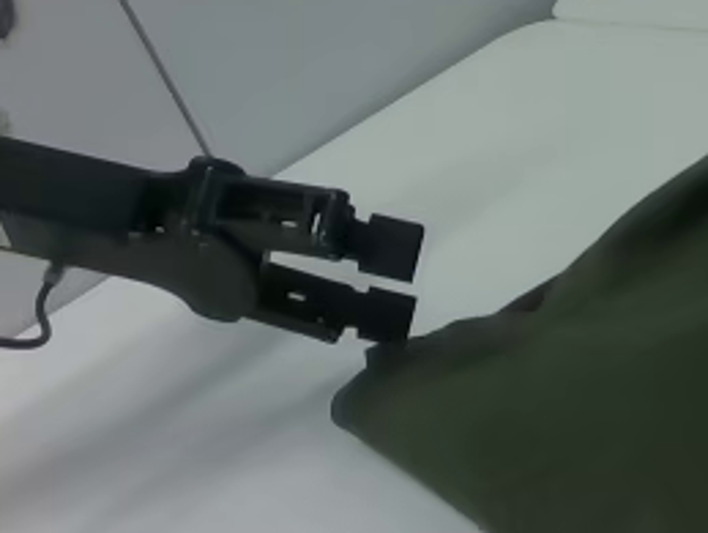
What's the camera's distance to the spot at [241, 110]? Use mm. Around 886 millimetres.
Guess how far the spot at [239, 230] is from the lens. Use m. Around 0.570 metres.
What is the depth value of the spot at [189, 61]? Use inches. I'd estimate 34.2 inches.
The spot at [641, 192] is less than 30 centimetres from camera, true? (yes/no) No.
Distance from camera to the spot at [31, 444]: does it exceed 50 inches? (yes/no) No.
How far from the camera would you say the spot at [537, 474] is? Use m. The camera is 0.500 metres from the spot at [537, 474].
